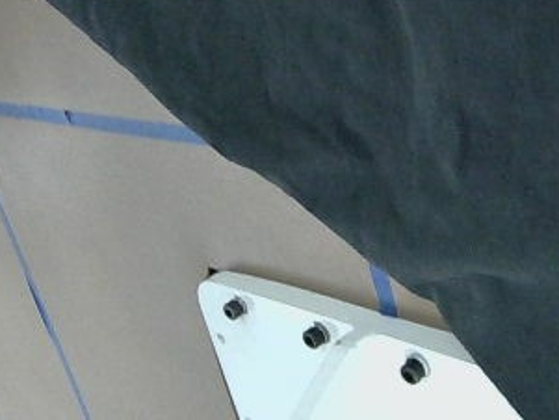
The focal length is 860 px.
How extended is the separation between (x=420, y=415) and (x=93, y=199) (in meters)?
0.265

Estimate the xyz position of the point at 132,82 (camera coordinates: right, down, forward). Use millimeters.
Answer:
(-79, -69, 468)

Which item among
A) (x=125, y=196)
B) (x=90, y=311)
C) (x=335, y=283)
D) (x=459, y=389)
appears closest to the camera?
(x=459, y=389)

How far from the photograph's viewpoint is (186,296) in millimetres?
535

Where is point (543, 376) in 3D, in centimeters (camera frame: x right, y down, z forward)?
(9.8, 6.2, 32.0)

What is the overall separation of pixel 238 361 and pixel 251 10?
0.216 m

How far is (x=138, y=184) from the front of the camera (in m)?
0.516

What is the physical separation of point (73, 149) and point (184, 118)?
0.554 feet

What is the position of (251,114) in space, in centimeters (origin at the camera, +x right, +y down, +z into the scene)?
(-1.2, -4.2, 37.8)

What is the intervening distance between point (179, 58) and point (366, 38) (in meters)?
0.113

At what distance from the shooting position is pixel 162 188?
0.497 meters

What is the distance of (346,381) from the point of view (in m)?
0.402

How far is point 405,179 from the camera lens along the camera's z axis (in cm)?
32.5

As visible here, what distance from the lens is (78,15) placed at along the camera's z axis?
43.6 centimetres

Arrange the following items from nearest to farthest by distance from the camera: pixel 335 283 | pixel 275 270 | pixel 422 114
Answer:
pixel 422 114 < pixel 335 283 < pixel 275 270

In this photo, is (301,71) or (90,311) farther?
(90,311)

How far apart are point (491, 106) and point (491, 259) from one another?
0.056 meters

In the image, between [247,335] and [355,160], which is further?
[247,335]

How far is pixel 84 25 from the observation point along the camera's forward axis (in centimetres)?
43.7

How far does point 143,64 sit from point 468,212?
7.40 inches

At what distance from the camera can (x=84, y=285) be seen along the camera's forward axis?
0.645 m

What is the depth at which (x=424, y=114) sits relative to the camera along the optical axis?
0.309 meters

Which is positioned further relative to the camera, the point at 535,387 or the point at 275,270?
the point at 275,270
